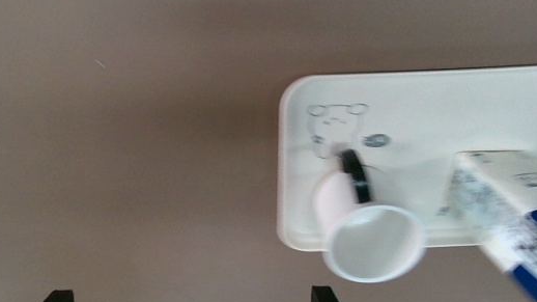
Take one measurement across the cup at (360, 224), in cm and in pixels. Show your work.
Actual span ≈ 12.3 cm
Edges: (326, 176), (397, 276)
Apparent span = sqrt((397 - 326)^2 + (276 - 176)^2) = 123 px
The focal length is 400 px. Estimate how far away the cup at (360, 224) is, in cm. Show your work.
Depth = focal length * actual span / apparent span = 400 * 12.3 / 123 = 40.0 cm
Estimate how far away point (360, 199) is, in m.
0.374
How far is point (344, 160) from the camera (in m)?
0.403
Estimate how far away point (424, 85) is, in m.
0.397
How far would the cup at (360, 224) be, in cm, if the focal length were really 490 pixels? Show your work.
Depth = focal length * actual span / apparent span = 490 * 12.3 / 123 = 49.0 cm
